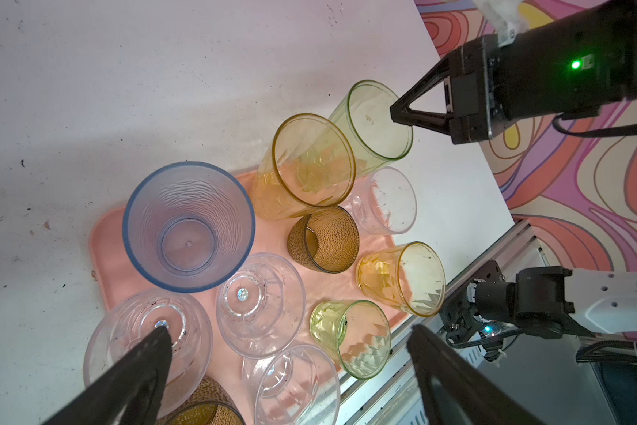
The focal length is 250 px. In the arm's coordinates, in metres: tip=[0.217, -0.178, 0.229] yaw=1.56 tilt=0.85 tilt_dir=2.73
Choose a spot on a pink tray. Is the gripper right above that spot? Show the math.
Pink tray: pixel (121, 282)
Spot straight below the gripper: (211, 303)
Error right in the image ≈ -0.091 m
Error up in the image ≈ 0.022 m
Image right, in the arm's axes = (cos(yaw), sin(yaw)) = (cos(1.56), sin(1.56)) = (0.011, 1.000)
Image up, in the arm's axes = (-sin(yaw), cos(yaw)) = (-1.000, 0.011)
Move = error right × image right + error up × image up = -0.091 × (0.011, 1.000) + 0.022 × (-1.000, 0.011) = (-0.023, -0.091) m
Target = tip + move = (0.217, -0.178) + (-0.023, -0.091) = (0.194, -0.269) m
Distance to move = √((-0.023)² + (-0.091)²) = 0.094 m
Lined up (within 0.02 m)? 0.094 ≥ 0.02, so no
